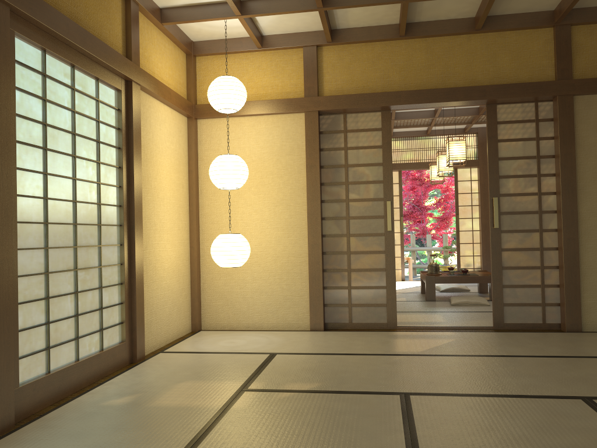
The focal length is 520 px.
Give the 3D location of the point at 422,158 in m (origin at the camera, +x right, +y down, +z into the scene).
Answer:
(2.49, -1.31, 10.36)

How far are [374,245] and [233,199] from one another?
154 cm

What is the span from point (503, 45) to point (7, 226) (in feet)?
15.0

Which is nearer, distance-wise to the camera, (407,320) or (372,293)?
(372,293)

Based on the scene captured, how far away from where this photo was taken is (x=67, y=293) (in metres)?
3.31

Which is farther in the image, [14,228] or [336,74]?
[336,74]

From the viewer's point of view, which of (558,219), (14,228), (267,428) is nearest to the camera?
(267,428)

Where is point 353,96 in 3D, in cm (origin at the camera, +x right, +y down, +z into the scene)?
(55, -128, 518)

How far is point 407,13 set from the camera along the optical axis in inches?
192

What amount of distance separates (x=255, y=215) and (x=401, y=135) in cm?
581

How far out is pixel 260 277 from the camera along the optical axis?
5.36 metres

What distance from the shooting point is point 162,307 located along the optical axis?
4.69 meters

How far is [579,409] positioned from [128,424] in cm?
237

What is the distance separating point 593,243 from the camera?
16.0 feet

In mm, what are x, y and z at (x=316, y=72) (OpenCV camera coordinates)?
(181, -1538, 5257)

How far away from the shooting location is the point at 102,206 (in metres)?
3.76

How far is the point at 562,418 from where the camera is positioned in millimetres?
2616

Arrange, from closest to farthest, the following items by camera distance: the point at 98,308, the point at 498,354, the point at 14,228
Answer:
the point at 14,228 < the point at 98,308 < the point at 498,354

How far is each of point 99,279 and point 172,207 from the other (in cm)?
142

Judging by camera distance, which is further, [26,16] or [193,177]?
[193,177]

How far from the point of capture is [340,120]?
5392 millimetres

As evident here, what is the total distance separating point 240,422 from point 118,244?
6.21ft

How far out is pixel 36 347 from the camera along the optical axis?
2996 millimetres
